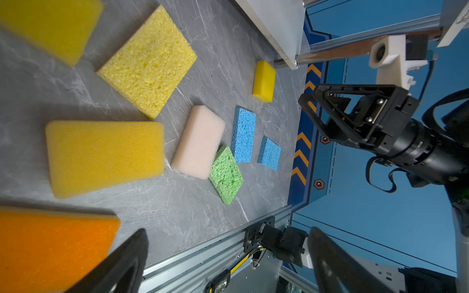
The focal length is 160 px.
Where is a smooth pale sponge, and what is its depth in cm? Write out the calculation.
Position in the image: (204, 128)
Edge pixels: (188, 174), (210, 110)
Size in pixels = sqrt((210 - 188)^2 + (174 - 110)^2) = 68 px
Actual size ≈ 11.0 cm
Distance = focal length * actual size / size in pixels = 160 * 11.0 / 68 = 25.9 cm
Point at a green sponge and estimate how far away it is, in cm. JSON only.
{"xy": [225, 177], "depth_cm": 35.9}
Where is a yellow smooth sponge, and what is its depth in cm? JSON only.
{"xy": [100, 154], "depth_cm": 17.7}
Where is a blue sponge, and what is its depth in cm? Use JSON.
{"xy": [245, 117], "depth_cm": 40.0}
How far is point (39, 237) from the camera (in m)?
0.153
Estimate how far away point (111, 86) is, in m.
0.195
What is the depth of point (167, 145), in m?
0.265
